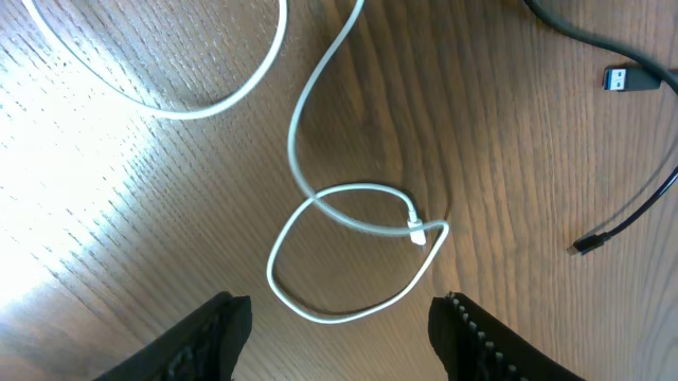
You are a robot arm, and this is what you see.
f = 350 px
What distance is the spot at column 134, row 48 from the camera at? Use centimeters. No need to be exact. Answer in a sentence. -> That's 14 centimeters.
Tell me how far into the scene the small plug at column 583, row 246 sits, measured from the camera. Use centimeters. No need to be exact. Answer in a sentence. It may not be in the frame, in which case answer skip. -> The small plug at column 583, row 246 sits about 28 centimeters away.
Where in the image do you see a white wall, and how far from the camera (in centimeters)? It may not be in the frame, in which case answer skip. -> skip
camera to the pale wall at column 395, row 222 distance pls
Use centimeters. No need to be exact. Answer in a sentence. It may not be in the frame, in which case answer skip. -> skip
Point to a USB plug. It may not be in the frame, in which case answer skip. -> column 630, row 78
